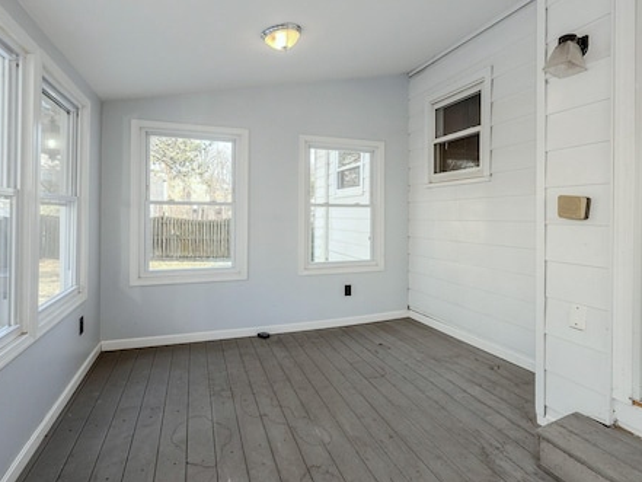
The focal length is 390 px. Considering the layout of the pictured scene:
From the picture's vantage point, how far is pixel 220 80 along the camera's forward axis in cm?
354

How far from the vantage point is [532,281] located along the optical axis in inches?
117

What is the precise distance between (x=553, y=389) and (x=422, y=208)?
253cm

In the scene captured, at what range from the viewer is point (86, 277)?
10.9 feet

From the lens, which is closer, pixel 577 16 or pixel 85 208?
pixel 577 16

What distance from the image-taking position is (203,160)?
400cm

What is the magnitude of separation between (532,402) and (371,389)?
106cm

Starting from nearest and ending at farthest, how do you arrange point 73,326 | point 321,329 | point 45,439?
1. point 45,439
2. point 73,326
3. point 321,329

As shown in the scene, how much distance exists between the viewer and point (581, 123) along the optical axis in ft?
6.12

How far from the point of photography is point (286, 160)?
13.6ft

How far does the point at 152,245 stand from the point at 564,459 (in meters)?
3.57

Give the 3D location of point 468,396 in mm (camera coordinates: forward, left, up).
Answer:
(2680, -1012, -1055)

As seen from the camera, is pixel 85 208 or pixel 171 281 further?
pixel 171 281

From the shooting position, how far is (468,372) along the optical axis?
3073 mm

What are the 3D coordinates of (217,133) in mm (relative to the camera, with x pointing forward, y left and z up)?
(3921, 1002, 1072)

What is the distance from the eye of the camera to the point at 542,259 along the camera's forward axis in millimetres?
2154

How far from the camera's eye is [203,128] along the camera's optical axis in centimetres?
386

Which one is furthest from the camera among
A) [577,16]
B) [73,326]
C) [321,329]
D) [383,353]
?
[321,329]

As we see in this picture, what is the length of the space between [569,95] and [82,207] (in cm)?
341

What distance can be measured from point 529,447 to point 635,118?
1.73 meters

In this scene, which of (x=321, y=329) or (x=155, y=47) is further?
(x=321, y=329)

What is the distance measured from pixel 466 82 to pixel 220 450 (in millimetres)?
3500

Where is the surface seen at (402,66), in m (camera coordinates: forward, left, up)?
(4.08, -0.89, 1.89)
